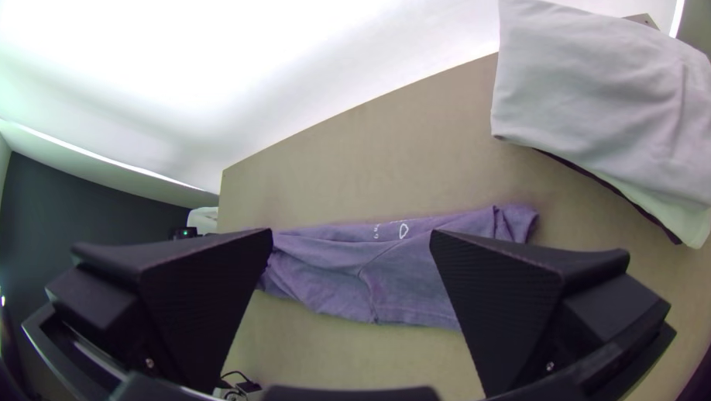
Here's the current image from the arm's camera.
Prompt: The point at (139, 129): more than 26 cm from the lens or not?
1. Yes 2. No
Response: 1

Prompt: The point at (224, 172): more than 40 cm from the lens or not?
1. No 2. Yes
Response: 2

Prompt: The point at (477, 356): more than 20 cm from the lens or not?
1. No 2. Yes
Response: 1

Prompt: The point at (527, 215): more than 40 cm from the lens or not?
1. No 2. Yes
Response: 1

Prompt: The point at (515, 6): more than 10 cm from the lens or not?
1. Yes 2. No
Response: 1

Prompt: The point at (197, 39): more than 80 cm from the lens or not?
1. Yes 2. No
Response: 2

